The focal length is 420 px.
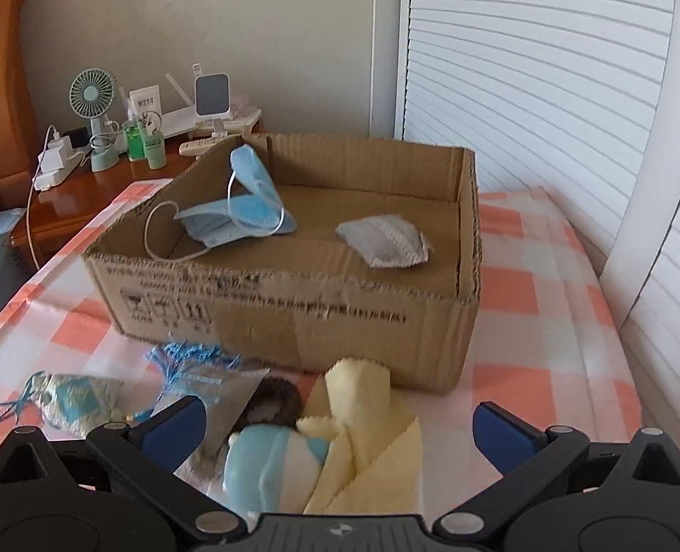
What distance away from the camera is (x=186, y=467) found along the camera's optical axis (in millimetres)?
185

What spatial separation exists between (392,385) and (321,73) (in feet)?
2.815

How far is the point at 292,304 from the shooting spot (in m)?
0.220

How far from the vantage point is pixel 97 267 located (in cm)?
23.9

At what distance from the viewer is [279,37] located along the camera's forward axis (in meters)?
0.830

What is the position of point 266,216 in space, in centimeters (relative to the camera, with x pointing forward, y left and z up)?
(35.3, 6.3, 5.1)

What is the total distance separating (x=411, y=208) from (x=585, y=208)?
203mm

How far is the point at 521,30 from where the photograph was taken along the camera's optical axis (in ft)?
1.456

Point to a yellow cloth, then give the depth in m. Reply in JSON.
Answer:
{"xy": [363, 451], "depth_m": 0.188}

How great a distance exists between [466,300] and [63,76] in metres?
1.020

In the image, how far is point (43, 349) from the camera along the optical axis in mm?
275

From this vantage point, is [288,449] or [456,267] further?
[456,267]

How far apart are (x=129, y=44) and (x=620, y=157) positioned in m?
0.951

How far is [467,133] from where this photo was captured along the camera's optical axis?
65.6 centimetres

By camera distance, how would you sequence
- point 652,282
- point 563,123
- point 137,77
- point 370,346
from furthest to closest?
point 137,77 > point 563,123 > point 652,282 > point 370,346

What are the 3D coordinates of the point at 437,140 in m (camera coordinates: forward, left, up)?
(0.780, -0.191, 0.272)

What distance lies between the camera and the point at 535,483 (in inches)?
2.64
